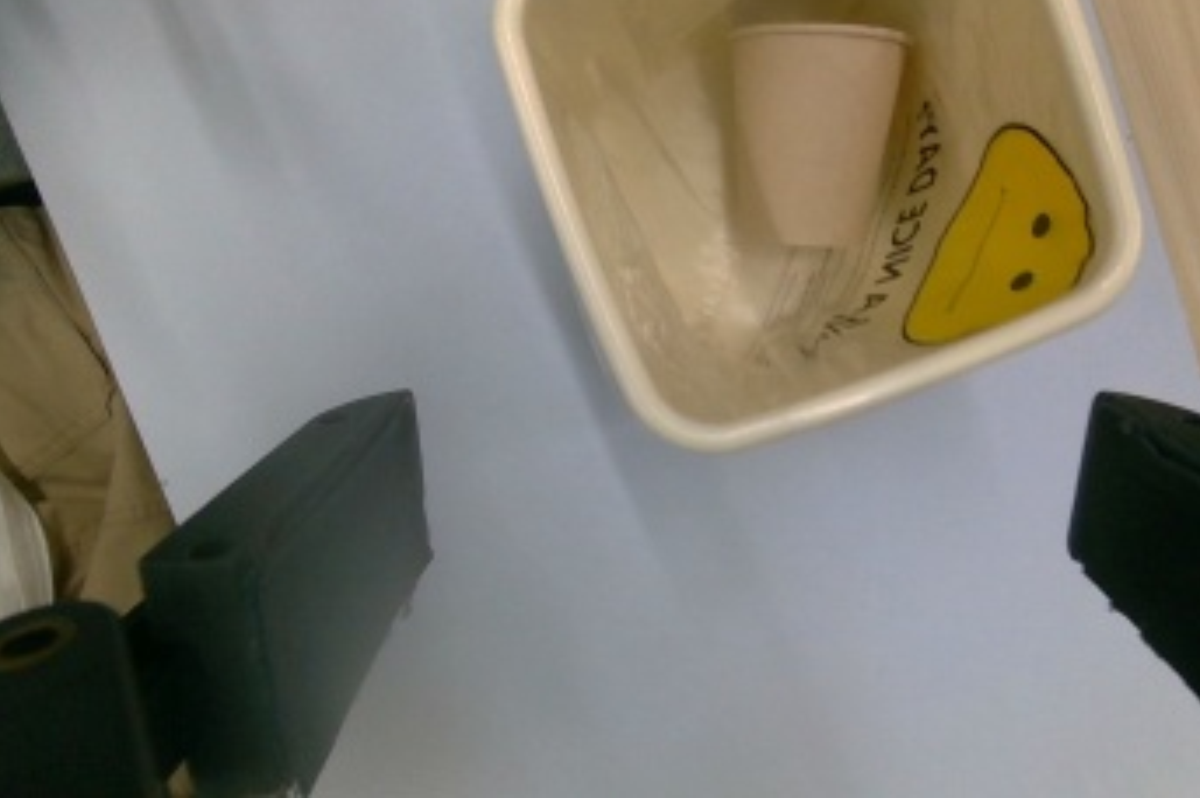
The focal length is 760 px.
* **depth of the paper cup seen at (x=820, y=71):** 12 inches
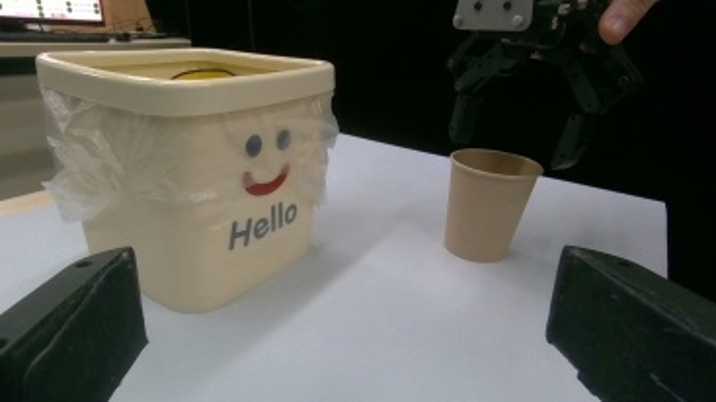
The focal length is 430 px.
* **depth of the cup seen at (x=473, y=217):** 13 inches
